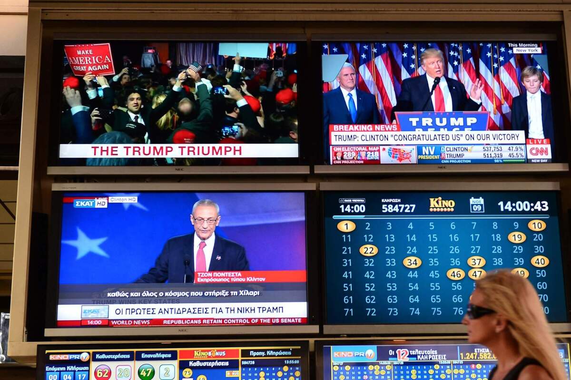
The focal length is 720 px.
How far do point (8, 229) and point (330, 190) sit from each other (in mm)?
3417

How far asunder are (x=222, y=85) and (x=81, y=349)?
1.95 m

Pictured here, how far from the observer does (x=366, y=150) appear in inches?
189

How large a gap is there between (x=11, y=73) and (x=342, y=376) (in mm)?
3272

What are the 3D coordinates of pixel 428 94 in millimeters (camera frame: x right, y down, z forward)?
(977, -651, 4906)

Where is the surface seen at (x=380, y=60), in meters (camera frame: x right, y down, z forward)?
(0.66, -0.90, 5.00)

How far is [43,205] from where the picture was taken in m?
4.93

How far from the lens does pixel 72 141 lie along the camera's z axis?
4789 mm

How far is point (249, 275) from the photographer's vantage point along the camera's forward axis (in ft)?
15.1

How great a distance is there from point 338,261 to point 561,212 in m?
1.52

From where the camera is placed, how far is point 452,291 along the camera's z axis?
15.1 feet

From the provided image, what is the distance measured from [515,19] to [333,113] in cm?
154

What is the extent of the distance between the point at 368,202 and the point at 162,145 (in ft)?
4.64

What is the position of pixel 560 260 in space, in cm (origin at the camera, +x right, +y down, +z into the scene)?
(178, 46, 468)

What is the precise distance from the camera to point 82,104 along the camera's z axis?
4844 mm

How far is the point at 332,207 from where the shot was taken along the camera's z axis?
4734 millimetres

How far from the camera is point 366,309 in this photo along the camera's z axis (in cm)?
457

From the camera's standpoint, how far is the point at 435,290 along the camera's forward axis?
461 cm
